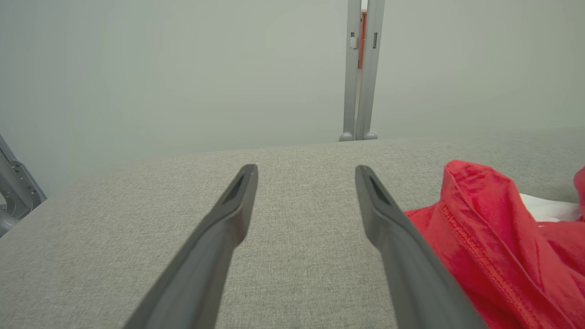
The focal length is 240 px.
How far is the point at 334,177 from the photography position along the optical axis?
0.292 meters

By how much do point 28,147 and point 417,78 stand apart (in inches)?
43.69

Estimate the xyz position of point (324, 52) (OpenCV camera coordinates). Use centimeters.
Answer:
(7.8, -27.5, 58.0)

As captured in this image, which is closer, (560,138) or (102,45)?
(560,138)

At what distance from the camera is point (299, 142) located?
28.04 inches

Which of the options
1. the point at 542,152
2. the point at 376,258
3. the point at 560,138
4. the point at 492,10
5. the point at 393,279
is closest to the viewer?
the point at 393,279

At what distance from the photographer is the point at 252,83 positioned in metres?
0.616

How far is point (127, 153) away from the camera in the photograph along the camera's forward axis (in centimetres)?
71.0

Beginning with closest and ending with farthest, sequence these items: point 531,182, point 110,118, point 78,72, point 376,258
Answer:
point 376,258 < point 531,182 < point 78,72 < point 110,118

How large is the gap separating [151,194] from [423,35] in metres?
0.645

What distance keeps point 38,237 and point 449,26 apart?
0.814m

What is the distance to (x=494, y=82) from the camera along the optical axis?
613mm

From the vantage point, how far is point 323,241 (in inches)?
8.43

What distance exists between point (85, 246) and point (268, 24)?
0.529 meters

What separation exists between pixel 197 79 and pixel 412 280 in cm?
65.3

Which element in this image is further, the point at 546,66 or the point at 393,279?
the point at 546,66

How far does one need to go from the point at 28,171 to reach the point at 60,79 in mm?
359

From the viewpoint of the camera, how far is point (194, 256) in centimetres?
6.3

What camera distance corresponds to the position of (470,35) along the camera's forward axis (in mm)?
552

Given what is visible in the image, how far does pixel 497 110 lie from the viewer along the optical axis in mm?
657

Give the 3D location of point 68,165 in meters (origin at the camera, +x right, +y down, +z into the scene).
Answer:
(-0.674, 0.004, 0.725)

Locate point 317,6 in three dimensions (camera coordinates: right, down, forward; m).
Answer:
(0.056, -0.356, 0.528)

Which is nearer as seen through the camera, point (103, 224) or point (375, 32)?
point (103, 224)
